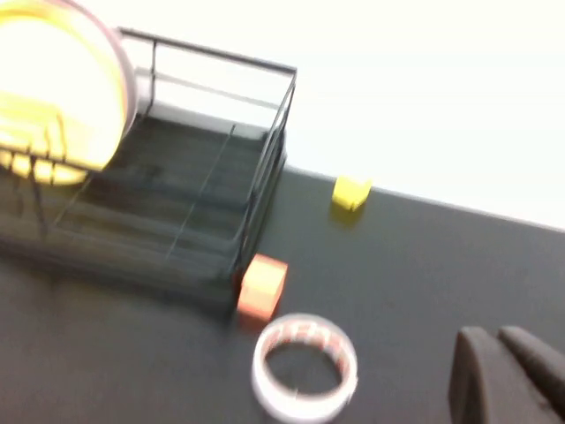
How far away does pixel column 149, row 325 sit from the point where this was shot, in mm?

The camera is 514 millimetres from pixel column 149, row 325.

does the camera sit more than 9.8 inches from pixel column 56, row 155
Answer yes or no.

Yes

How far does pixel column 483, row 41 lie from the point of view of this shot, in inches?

Its depth is about 25.7 inches.

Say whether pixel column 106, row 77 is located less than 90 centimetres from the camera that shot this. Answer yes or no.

Yes

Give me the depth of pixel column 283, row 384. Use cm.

Roughly 48.7 centimetres from the viewpoint.

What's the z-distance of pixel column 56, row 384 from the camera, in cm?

Depth: 45.4 centimetres.

